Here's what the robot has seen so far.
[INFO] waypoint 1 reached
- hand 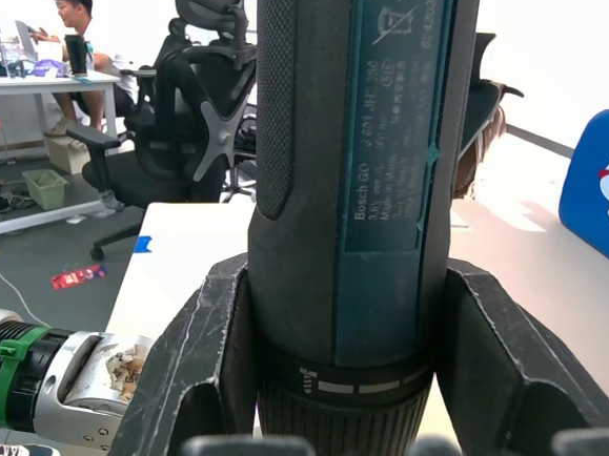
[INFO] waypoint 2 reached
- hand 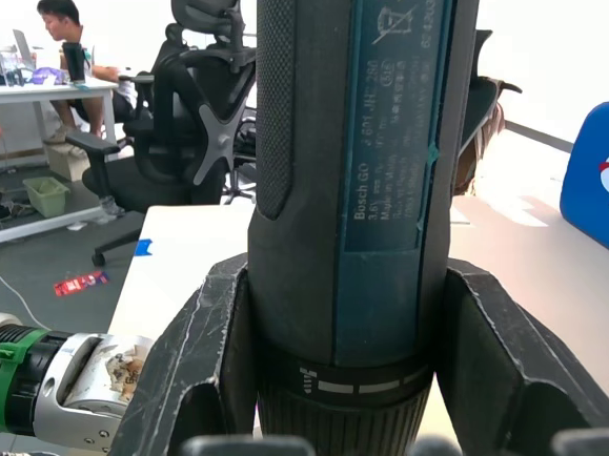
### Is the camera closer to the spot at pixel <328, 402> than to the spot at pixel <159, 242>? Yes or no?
yes

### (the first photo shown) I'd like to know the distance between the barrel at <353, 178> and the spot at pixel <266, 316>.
around 3.0 centimeters

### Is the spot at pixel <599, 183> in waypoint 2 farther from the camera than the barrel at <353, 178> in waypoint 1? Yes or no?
yes

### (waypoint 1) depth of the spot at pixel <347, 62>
around 5.6 centimeters

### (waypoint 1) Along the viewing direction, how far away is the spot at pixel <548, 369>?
around 5.7 centimeters

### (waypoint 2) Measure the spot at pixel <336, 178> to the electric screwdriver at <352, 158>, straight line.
around 0.4 centimeters

